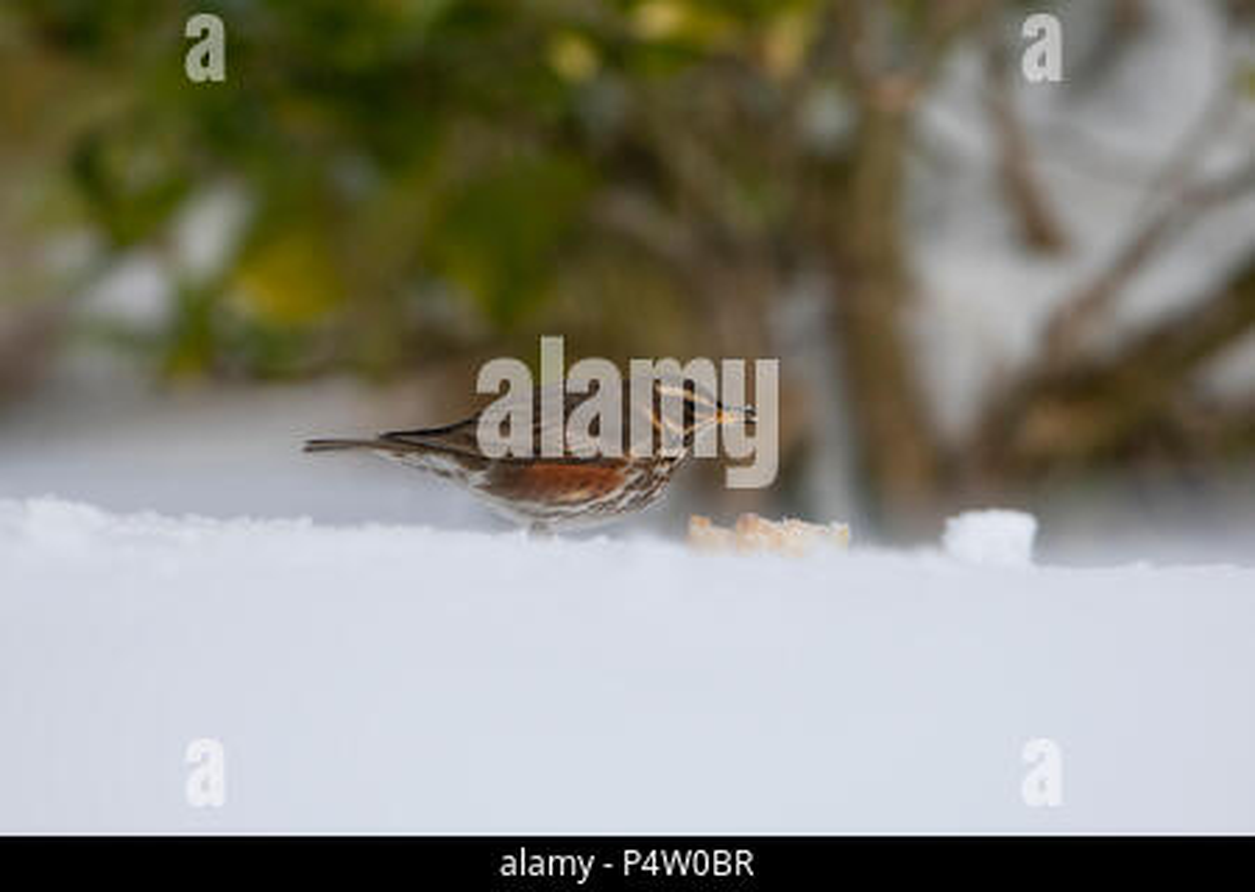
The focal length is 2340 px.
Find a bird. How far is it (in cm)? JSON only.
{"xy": [578, 461], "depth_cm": 107.4}
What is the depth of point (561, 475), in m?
1.073
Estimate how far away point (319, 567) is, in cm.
94.6
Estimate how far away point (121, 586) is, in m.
0.936
